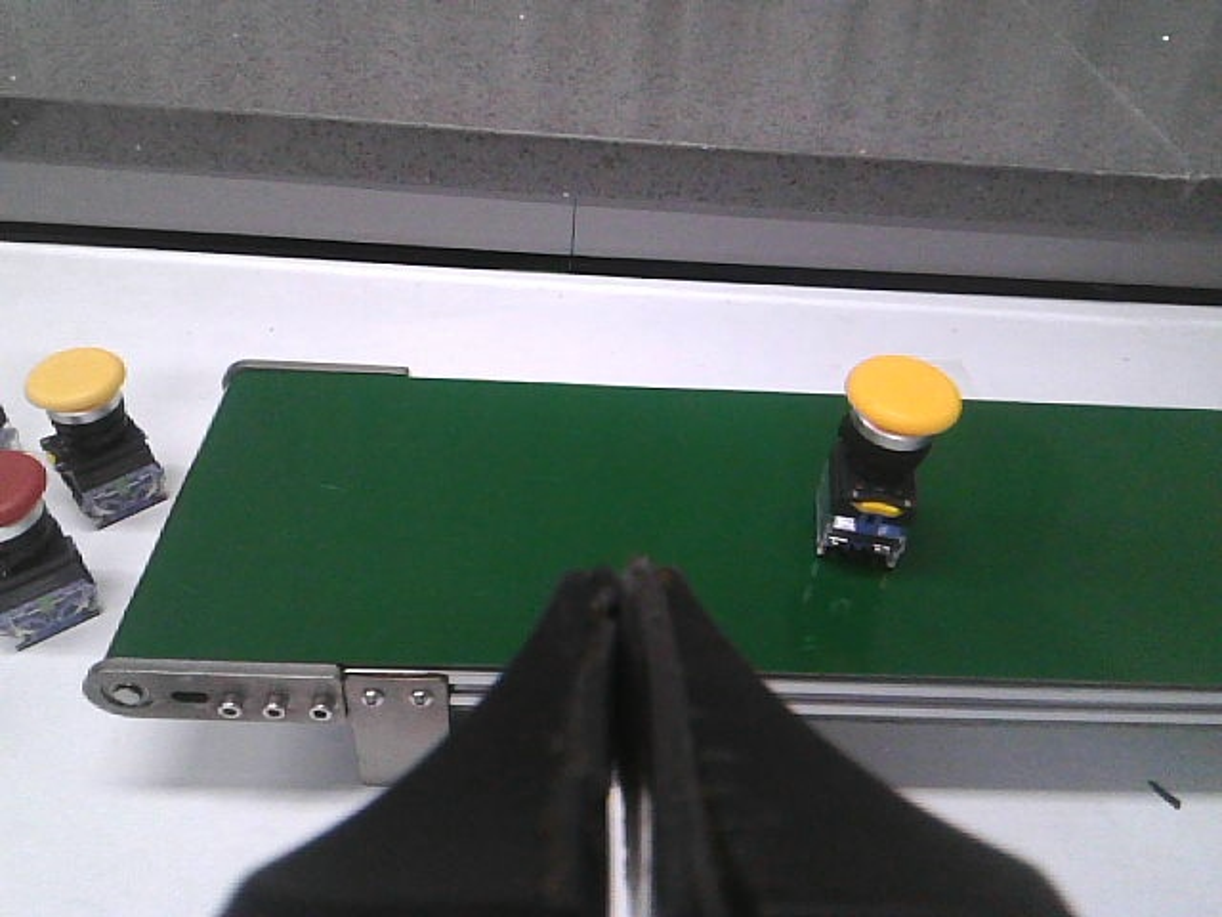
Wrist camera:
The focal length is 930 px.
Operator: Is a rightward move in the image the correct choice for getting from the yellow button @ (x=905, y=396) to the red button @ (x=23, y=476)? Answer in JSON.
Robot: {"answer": "no"}
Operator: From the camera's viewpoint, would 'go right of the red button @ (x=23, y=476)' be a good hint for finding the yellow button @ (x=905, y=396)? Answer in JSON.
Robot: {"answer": "yes"}
